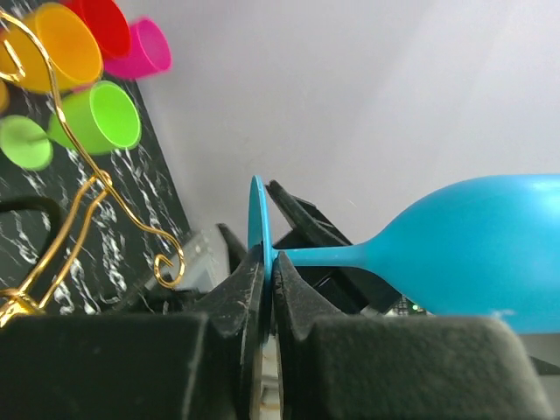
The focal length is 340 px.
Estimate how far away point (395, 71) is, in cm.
64.5
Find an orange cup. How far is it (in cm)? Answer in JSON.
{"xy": [61, 31], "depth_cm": 38.5}
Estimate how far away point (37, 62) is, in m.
0.37
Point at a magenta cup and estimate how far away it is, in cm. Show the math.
Location: (149, 59)
Edges: (127, 79), (161, 31)
Apparent size = sqrt((161 - 127)**2 + (79 - 31)**2) = 59 px
Actual size ~ 9.7 cm
Distance from the camera = focal length * actual size / apparent size = 340 * 9.7 / 59 = 55.9 cm
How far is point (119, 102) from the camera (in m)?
0.44
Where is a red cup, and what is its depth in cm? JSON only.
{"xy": [101, 17], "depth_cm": 45.8}
